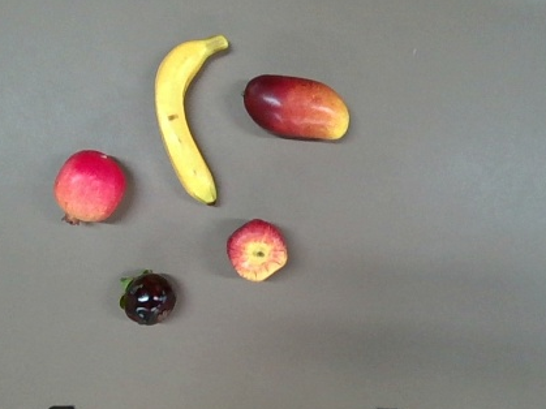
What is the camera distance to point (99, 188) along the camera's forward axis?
0.538 meters

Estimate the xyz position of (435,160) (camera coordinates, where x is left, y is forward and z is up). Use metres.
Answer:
(-0.197, 0.622, 0.052)

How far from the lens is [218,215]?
2.003 feet

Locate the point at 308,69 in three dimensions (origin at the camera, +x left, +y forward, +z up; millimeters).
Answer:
(-41, 610, 158)

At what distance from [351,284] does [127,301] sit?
0.883 feet

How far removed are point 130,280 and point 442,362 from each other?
0.401 m

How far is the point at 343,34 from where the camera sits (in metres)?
0.611

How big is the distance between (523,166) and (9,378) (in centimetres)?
68.6

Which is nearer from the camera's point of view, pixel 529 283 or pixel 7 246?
pixel 7 246

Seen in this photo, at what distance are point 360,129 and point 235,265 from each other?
222mm

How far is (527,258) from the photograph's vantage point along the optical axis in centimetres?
63.3

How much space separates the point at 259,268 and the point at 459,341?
28.0 centimetres

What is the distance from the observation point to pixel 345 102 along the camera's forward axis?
61.4cm

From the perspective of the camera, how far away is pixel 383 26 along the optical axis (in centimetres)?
61.4

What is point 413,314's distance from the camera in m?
0.627

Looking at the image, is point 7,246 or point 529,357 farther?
point 529,357

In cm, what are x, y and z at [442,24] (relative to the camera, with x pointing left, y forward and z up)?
(-19.9, 61.7, 21.2)

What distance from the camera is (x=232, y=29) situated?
604 mm

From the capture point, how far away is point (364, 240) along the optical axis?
621mm

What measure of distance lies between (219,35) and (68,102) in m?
0.193
